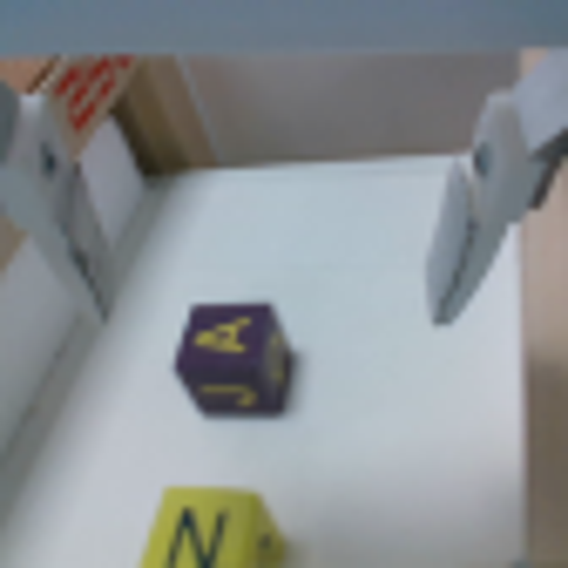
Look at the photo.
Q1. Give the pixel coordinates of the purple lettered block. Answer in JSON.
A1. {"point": [233, 355]}

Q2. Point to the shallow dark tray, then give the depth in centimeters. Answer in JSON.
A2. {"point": null, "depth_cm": null}

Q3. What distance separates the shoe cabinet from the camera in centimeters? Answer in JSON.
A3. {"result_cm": null}

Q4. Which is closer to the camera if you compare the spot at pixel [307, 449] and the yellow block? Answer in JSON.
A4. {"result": "yellow block"}

